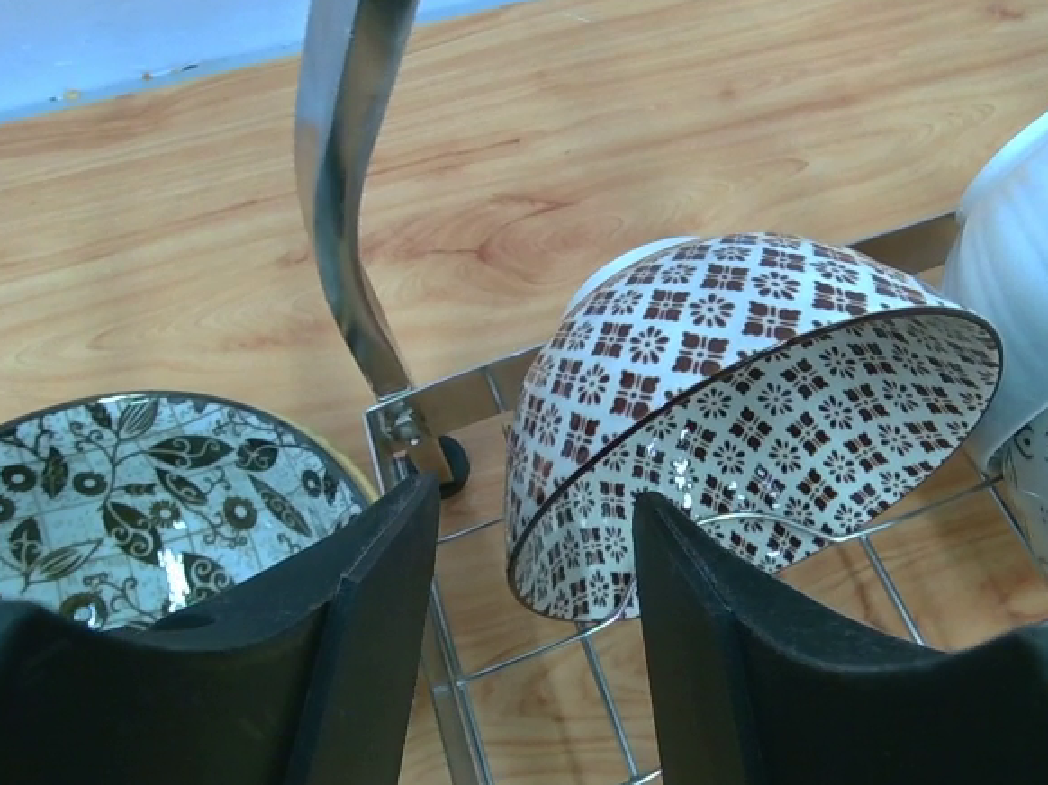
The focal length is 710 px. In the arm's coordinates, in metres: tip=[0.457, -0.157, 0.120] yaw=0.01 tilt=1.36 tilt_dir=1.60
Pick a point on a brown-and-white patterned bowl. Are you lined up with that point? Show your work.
Brown-and-white patterned bowl: pixel (769, 373)
Spot straight below the gripper: (535, 498)
Error right in the picture ≈ 0.060 m
Error up in the picture ≈ 0.046 m
Picture right, in the arm's axes = (cos(yaw), sin(yaw)) = (cos(0.01), sin(0.01)) = (1.000, 0.010)
Picture up, in the arm's axes = (-sin(yaw), cos(yaw)) = (-0.010, 1.000)
Move = error right · picture right + error up · picture up = 0.060 · (1.000, 0.010) + 0.046 · (-0.010, 1.000) = (0.060, 0.047) m
Goal = tip + move = (0.457, -0.157) + (0.060, 0.047) = (0.517, -0.110) m
Length of the move = √(0.060² + 0.047²) = 0.076 m
Lined up (within 0.02 m)? 0.076 ≥ 0.02, so no
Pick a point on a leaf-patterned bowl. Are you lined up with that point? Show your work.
Leaf-patterned bowl: pixel (117, 508)
Spot straight below the gripper: (535, 498)
Error right in the picture ≈ -0.111 m
Error up in the picture ≈ 0.007 m
Picture right, in the arm's axes = (cos(yaw), sin(yaw)) = (cos(0.01), sin(0.01)) = (1.000, 0.010)
Picture up, in the arm's axes = (-sin(yaw), cos(yaw)) = (-0.010, 1.000)
Move = error right · picture right + error up · picture up = -0.111 · (1.000, 0.010) + 0.007 · (-0.010, 1.000) = (-0.111, 0.006) m
Goal = tip + move = (0.457, -0.157) + (-0.111, 0.006) = (0.346, -0.151) m
Length of the move = √((-0.111)² + 0.006²) = 0.111 m
Lined up (within 0.02 m)? 0.111 ≥ 0.02, so no
